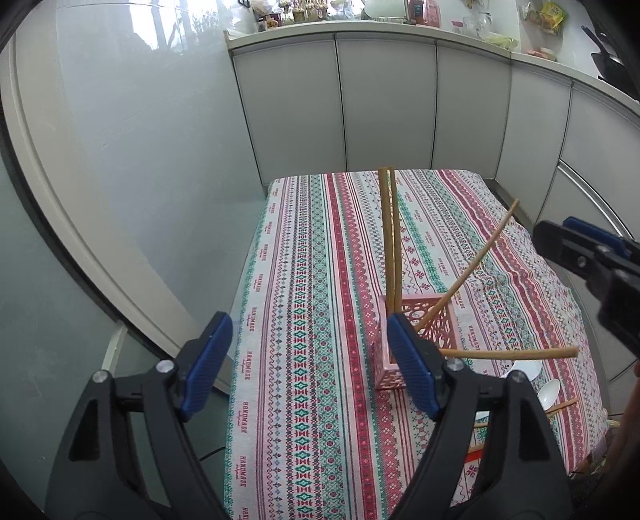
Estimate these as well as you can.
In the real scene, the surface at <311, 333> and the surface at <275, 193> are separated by 15 inches, point to point.
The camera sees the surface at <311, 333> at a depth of 13 inches.
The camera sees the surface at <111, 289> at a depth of 8 inches.
